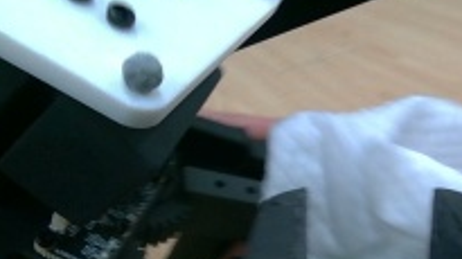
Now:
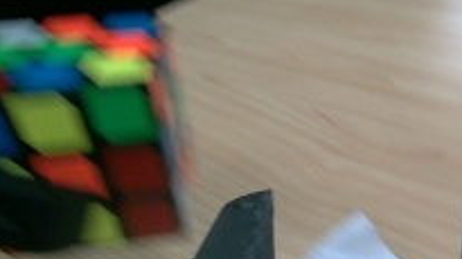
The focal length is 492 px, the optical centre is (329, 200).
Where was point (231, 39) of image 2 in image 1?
[404, 57]
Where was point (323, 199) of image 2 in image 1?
out of view
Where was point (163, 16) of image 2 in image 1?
[334, 19]
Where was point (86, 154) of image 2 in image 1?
moved
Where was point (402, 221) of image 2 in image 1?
out of view
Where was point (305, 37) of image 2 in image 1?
out of view
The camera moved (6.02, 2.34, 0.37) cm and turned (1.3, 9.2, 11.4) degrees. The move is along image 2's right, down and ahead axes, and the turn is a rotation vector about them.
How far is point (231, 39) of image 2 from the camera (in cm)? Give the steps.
In image 1: (404, 57)
Lens distortion: small
Without the rotation = (404, 57) rotated by (-1.3, -9.2, -11.4) degrees = (297, 66)
Disparity in x = 297 - 231 = 66 px
Pixels from centre = 297 - 329 = -32 px
Depth = (focal length · move right - pixels from centre · move ahead) / disparity = (492 · 6.02 - (-32) · 0.37) / 66 = (2961.84 - (-11.84)) / 66 = 2973.68 / 66 = 45.1 cm
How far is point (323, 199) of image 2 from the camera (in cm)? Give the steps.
In image 1: out of view, so can't triangulate
Depth by eye ≈ 27.0 cm
